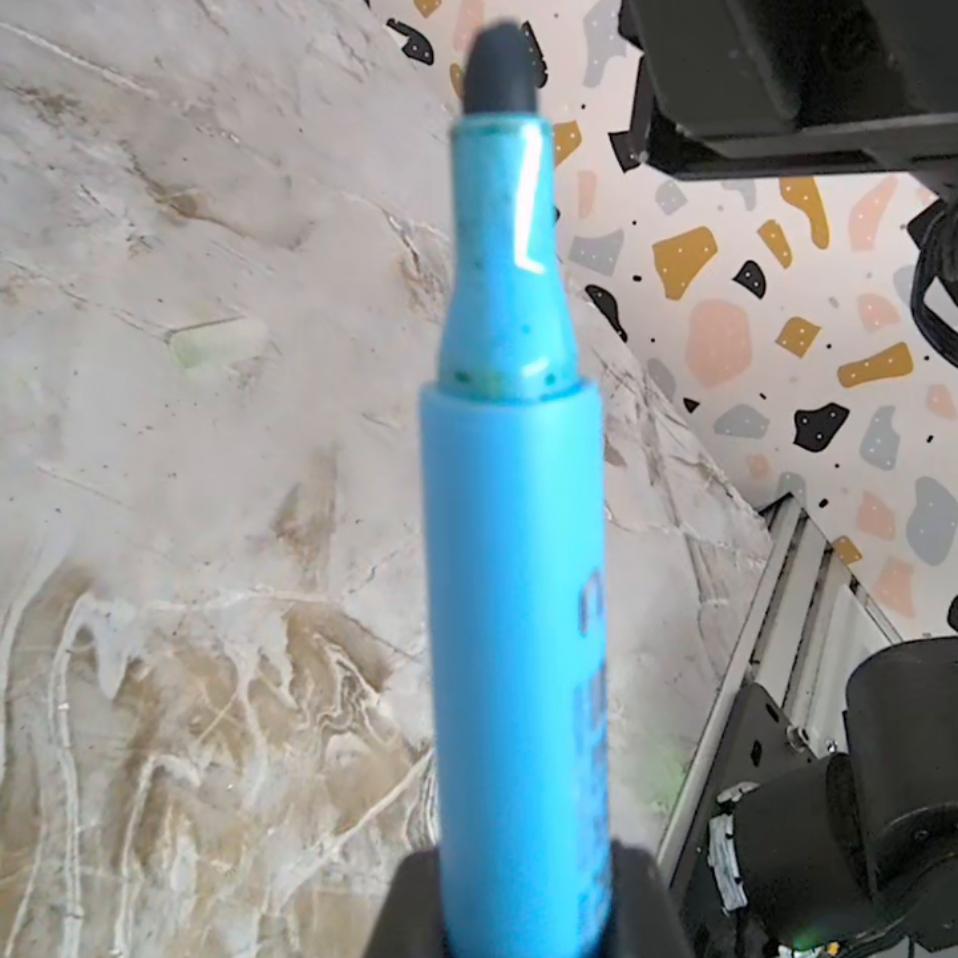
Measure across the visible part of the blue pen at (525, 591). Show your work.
Actual span ≈ 1.3 cm
Endpoints: (429, 595), (603, 589)
Span in the image = √((603 - 429)² + (595 - 589)²) = 174 px
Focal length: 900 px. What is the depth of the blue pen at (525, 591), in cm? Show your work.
Depth = focal length · actual span / span in the image = 900 · 1.3 / 174 = 6.7 cm
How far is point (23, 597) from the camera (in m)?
0.257
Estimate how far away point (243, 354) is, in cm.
36.5
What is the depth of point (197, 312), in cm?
36.0
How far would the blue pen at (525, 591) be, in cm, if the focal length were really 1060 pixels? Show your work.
Depth = focal length · actual span / span in the image = 1060 · 1.3 / 174 = 7.9 cm
